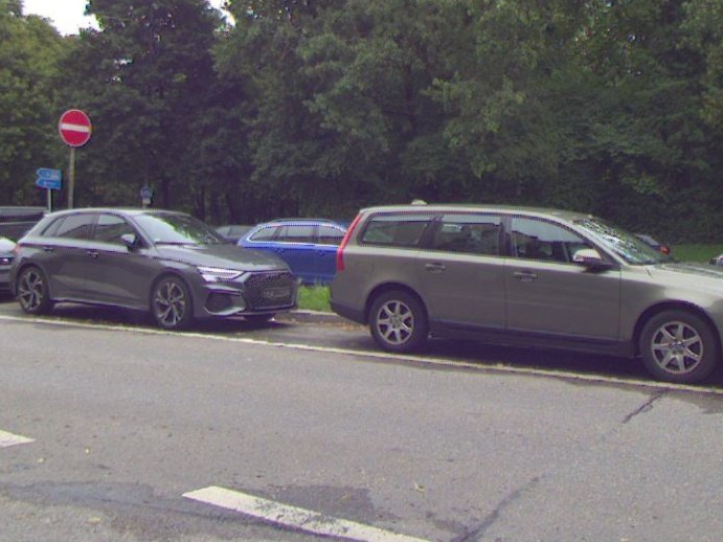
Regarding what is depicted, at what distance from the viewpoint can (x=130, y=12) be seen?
5198 centimetres

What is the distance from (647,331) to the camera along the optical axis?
9.45 meters

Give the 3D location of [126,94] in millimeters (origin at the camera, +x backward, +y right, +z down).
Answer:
(-50894, -11880, -8536)

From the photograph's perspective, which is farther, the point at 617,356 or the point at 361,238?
the point at 361,238

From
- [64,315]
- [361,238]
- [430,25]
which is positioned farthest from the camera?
[430,25]

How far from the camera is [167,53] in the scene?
5253 cm

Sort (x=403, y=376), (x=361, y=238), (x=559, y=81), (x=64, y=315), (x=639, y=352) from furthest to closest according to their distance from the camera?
(x=559, y=81)
(x=64, y=315)
(x=361, y=238)
(x=639, y=352)
(x=403, y=376)

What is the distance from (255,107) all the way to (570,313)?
43.3m

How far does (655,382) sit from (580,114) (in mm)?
40416

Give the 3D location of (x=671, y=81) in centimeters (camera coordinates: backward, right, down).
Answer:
(-4593, 1357, -807)

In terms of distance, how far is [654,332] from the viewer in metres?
9.49

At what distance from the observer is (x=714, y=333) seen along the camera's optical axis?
917cm

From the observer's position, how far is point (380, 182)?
4922 centimetres

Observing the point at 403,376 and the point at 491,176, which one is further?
the point at 491,176

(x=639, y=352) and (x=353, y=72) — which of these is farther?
(x=353, y=72)

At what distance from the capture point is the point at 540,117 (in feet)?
153

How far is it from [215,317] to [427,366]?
379cm

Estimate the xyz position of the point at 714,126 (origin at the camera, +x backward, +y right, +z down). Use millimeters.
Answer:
(-45841, 15320, -6111)

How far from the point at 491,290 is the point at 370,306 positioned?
54.6 inches

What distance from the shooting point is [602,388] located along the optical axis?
332 inches

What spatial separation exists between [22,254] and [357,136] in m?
32.6

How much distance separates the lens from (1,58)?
190ft

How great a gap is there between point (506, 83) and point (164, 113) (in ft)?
60.3
